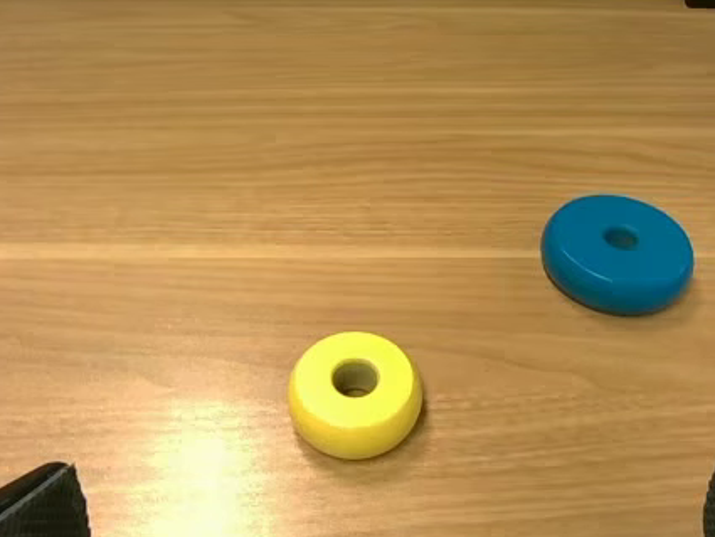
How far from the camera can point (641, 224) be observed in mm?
295

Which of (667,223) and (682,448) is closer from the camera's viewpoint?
(682,448)

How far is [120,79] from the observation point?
43.0 centimetres

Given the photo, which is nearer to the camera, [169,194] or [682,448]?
[682,448]

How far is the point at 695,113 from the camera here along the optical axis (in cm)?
40.5

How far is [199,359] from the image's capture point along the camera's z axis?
26.4 cm

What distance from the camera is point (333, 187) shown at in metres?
0.348

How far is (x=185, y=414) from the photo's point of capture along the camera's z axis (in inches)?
9.67

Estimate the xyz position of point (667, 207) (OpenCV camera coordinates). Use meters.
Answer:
(0.162, -0.032, 0.336)

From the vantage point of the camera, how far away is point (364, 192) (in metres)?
0.344

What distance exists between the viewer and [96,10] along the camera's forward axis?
510mm

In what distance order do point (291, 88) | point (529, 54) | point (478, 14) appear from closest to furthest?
point (291, 88)
point (529, 54)
point (478, 14)

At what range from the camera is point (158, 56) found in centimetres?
45.5

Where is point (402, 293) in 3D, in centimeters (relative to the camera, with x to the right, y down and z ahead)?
(2.0, 1.1, 29.1)

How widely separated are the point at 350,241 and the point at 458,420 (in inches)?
4.28

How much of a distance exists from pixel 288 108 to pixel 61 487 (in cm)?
35.0

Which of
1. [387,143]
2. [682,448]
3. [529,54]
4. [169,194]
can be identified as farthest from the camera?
[529,54]

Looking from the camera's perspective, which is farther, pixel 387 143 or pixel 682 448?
pixel 387 143

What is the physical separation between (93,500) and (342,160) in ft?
0.701

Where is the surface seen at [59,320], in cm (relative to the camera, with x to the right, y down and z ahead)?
(-12.4, 2.2, 28.0)

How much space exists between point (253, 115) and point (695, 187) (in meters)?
0.256

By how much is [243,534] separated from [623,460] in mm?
134

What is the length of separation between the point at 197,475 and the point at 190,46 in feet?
1.097
